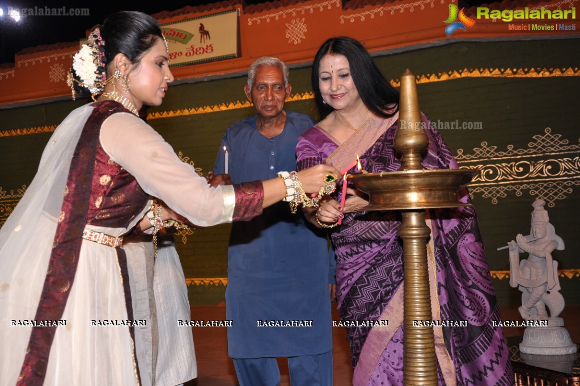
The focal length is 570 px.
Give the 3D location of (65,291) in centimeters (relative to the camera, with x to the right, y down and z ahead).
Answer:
(-78, 34, 199)

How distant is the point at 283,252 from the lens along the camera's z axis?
3479 mm

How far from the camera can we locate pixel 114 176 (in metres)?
2.11

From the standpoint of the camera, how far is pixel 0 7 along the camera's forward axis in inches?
358

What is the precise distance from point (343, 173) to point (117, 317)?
1008 mm

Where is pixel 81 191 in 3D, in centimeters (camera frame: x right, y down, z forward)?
(-75, -1, 205)

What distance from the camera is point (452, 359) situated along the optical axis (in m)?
2.43

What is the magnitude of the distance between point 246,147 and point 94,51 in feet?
4.85

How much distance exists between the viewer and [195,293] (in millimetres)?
8836

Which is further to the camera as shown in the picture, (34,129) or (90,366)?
(34,129)

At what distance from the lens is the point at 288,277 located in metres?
3.47

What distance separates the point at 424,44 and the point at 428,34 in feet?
0.51

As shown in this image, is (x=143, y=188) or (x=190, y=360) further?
(x=190, y=360)

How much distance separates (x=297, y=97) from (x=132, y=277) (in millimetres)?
6229

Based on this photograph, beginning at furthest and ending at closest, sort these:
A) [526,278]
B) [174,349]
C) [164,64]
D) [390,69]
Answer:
1. [390,69]
2. [526,278]
3. [174,349]
4. [164,64]

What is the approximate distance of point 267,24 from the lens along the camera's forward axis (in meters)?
8.15

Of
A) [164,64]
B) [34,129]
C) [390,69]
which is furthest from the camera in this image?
[34,129]

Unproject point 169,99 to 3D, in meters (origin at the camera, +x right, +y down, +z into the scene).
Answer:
(-1.88, -1.47, 8.95)

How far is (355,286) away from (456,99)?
5.27 metres

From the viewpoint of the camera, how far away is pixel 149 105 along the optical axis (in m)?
2.45

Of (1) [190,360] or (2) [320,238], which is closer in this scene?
(1) [190,360]

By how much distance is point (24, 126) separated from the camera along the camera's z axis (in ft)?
32.4

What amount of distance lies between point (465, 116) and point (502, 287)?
7.27 ft
